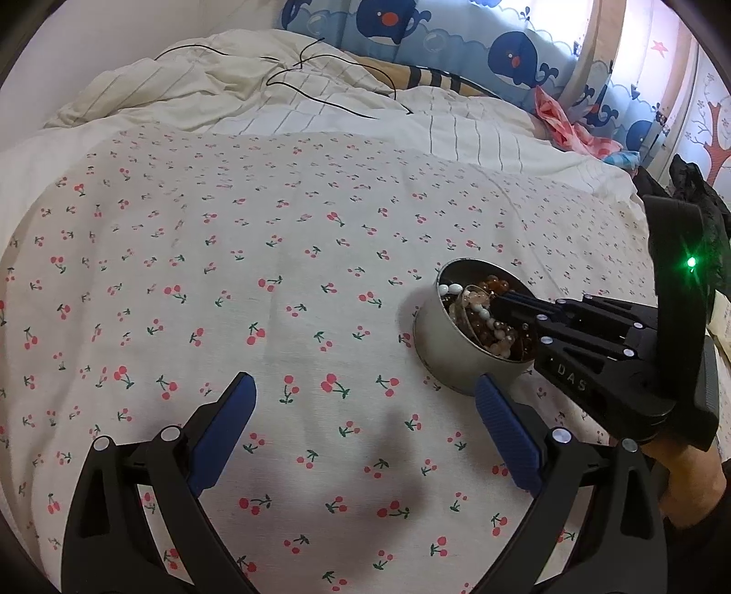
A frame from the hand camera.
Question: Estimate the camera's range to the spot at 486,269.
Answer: 8.5 in

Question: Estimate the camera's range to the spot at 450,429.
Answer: 6.3 in

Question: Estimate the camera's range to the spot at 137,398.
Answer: 5.2 in

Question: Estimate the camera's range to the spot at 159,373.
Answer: 5.8 in

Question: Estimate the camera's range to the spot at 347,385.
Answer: 6.6 in

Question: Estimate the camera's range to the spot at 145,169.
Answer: 10.0 in

